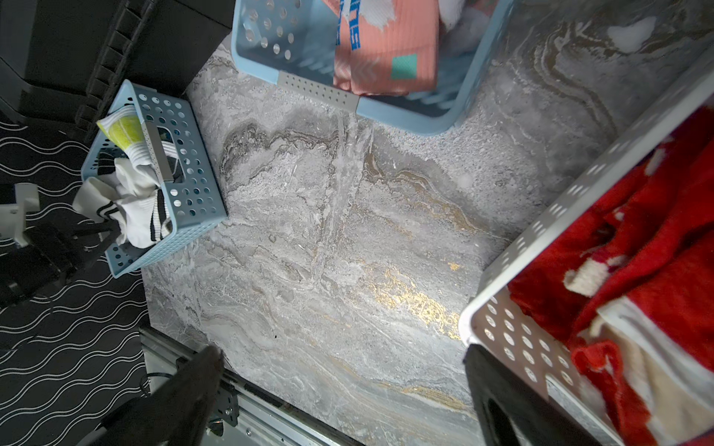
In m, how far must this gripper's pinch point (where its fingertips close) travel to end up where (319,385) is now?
0.307

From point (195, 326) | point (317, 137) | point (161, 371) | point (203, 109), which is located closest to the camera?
point (317, 137)

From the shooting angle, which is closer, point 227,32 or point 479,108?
point 479,108

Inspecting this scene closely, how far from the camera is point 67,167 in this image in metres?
0.555

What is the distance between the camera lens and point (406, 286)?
0.262 metres

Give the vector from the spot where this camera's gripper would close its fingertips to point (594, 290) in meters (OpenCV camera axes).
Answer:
(0.147, -0.010, 0.053)

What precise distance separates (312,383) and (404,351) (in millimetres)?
161

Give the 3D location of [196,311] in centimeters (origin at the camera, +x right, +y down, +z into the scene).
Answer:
(-29.4, 17.2, 49.2)

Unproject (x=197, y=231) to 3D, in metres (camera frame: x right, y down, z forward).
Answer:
(-0.235, 0.020, 0.396)

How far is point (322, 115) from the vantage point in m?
0.284

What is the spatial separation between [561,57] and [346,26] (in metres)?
0.160

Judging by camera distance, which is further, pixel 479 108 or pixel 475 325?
pixel 479 108

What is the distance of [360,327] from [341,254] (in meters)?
0.086

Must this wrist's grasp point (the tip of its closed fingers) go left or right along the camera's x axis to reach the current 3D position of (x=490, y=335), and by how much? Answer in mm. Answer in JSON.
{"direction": "right", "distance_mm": 95}

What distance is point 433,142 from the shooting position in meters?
0.229

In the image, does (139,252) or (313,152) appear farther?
(139,252)

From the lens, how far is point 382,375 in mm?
293

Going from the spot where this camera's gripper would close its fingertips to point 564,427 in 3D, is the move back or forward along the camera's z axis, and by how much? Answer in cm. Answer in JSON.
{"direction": "back", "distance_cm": 3.6}

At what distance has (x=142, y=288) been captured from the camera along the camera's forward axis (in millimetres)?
668

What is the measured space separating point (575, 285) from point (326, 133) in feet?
0.807

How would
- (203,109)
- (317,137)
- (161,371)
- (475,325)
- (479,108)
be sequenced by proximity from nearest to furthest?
(475,325), (479,108), (317,137), (203,109), (161,371)

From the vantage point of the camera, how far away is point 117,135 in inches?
14.10

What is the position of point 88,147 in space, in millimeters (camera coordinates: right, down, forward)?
(-604, -155, 583)

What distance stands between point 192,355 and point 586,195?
0.661 m

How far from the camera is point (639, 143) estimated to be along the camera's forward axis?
0.108 m

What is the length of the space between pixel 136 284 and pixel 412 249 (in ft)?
2.476

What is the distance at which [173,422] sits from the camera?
0.070 metres
